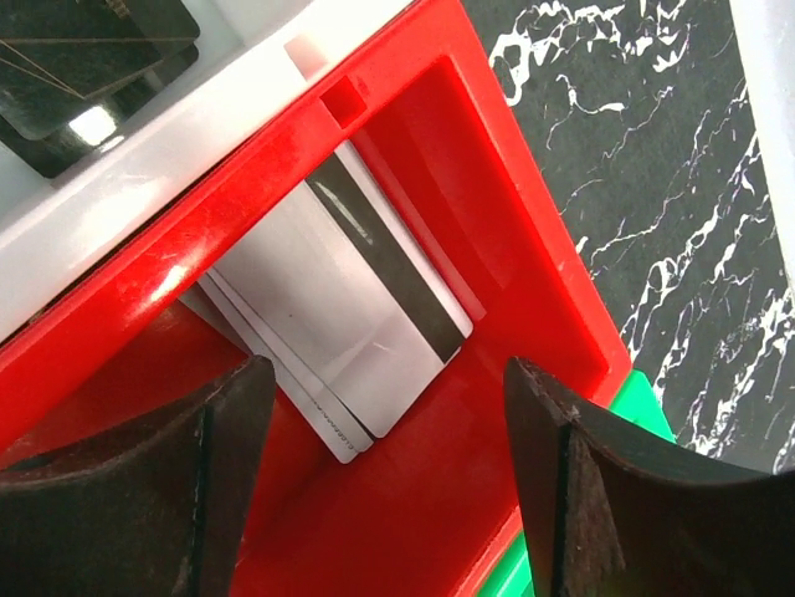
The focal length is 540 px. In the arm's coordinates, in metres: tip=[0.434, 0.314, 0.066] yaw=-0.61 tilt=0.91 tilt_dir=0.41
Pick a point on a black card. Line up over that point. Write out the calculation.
Black card: pixel (45, 65)
Spot straight below the gripper: (344, 352)
Gap right in the image ~ -0.072 m
Gap up in the image ~ 0.079 m
Image right, in the arm's axes = (cos(yaw), sin(yaw)) = (cos(-0.61), sin(-0.61)) = (0.820, -0.573)
Image up, in the arm's axes = (-sin(yaw), cos(yaw)) = (0.573, 0.820)
Move = gap right * image right + gap up * image up = -0.072 * (0.820, -0.573) + 0.079 * (0.573, 0.820) = (-0.014, 0.106) m
Target = tip + move = (0.434, 0.314) + (-0.014, 0.106) = (0.420, 0.420) m
Length of the move = sqrt((-0.014)**2 + 0.106**2) = 0.107 m
Lined up already (within 0.02 m)? 0.107 >= 0.02, so no
